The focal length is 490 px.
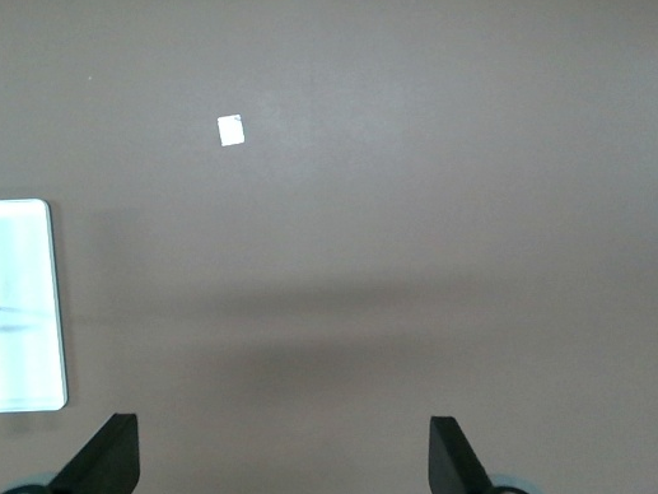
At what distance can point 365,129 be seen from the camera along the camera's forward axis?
0.540 metres

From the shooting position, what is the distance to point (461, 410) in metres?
0.579

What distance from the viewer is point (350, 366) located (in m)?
0.570

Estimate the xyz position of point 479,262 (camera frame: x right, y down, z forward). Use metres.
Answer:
(0.169, 0.018, 0.560)

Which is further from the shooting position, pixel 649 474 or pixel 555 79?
pixel 649 474

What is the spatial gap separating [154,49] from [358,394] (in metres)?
0.447

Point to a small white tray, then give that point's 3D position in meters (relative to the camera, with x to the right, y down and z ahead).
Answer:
(19, 310), at (-0.350, 0.071, 0.547)

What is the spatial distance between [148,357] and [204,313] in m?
0.083

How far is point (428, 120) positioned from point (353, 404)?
13.10 inches

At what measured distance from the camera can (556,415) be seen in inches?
22.97

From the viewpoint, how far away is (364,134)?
0.540m

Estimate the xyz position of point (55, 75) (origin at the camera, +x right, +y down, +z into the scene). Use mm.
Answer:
(-298, -187, 524)

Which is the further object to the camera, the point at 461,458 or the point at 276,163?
the point at 276,163

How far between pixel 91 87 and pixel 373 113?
310 mm

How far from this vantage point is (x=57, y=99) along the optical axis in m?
0.526

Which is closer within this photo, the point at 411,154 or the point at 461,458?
the point at 461,458

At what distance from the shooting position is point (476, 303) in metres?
0.566

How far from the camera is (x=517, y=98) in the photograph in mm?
541
